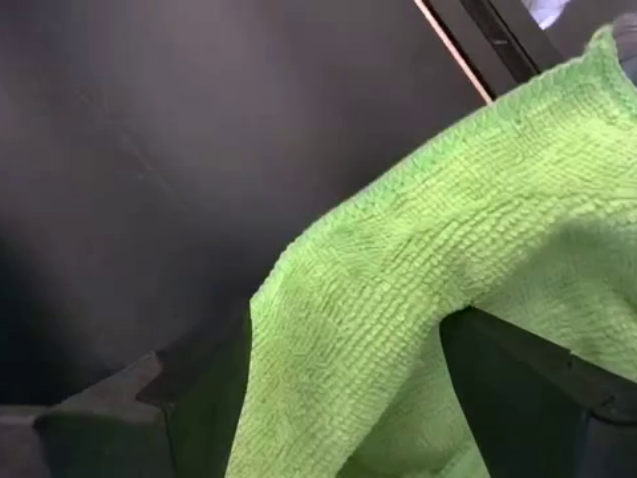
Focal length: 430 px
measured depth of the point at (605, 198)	10.3 centimetres
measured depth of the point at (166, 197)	13.3 centimetres
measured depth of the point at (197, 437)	6.9 centimetres
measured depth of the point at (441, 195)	11.2 centimetres
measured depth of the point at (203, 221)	13.3 centimetres
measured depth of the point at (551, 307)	11.0 centimetres
